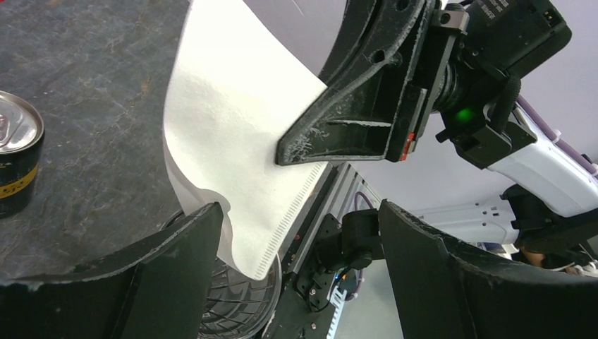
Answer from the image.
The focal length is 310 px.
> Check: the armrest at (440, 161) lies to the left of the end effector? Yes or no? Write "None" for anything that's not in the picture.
None
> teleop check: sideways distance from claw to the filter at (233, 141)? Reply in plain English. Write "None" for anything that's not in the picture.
0.034 metres to the left, roughly.
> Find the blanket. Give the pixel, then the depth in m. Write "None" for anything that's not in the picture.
None
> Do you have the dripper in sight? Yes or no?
yes
